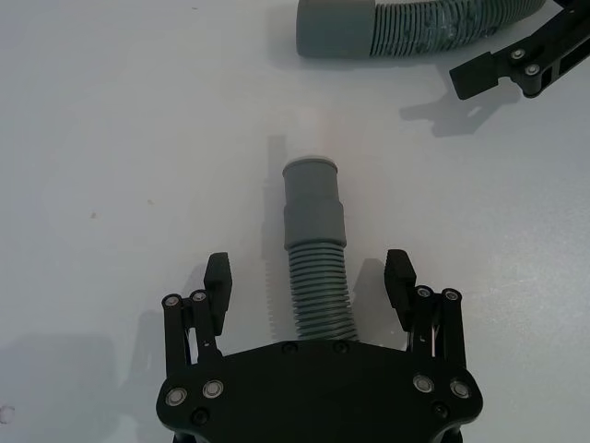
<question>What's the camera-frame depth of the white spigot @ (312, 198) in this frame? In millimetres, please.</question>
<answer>Its depth is about 154 millimetres.</answer>
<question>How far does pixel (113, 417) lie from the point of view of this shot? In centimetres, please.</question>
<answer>Roughly 15.7 centimetres.</answer>
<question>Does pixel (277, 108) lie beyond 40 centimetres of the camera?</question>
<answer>No.</answer>
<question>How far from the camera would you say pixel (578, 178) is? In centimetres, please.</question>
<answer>I'd estimate 19.2 centimetres.</answer>
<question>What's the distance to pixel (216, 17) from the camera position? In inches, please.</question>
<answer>I'd estimate 8.3 inches.</answer>
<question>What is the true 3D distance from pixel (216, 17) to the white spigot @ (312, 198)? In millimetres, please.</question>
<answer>I get 136 millimetres.</answer>
